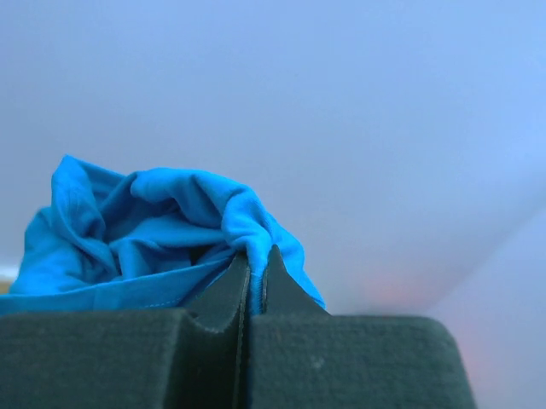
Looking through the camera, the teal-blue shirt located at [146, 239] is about 16.9 cm away.
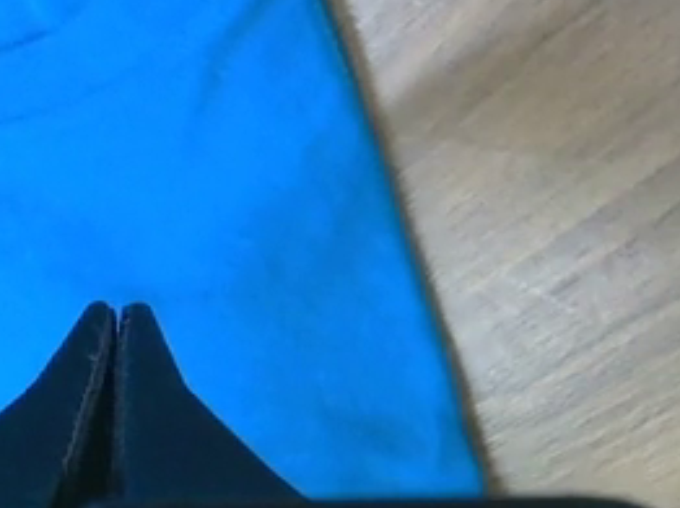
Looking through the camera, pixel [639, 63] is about 17.5 cm away.
